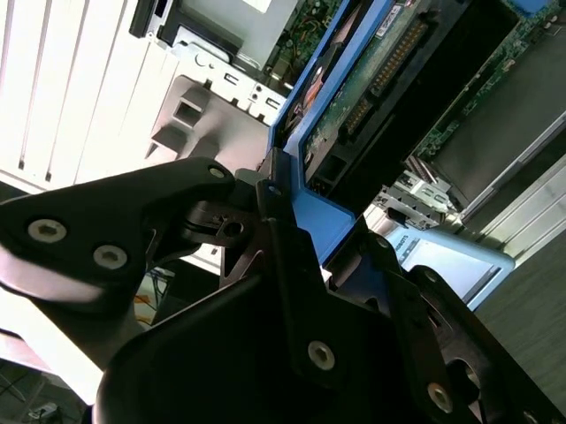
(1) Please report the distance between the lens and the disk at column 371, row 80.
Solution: around 11.9 cm
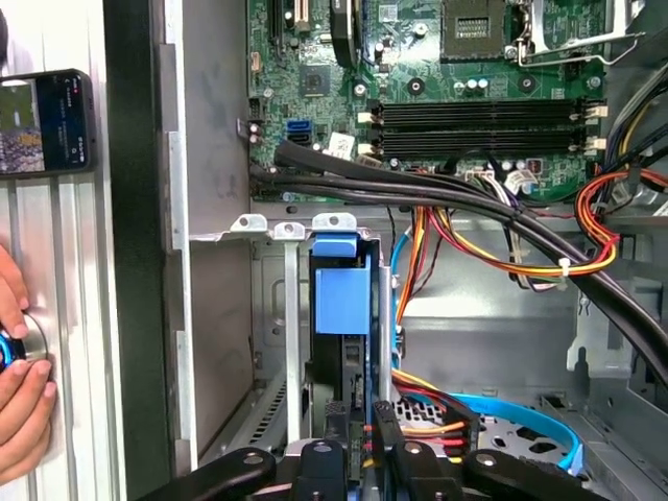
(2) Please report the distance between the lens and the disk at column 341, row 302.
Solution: around 16.3 cm
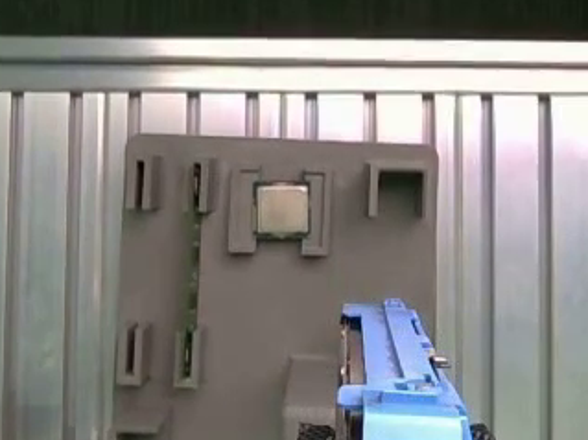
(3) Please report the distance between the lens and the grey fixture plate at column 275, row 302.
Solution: around 48.7 cm
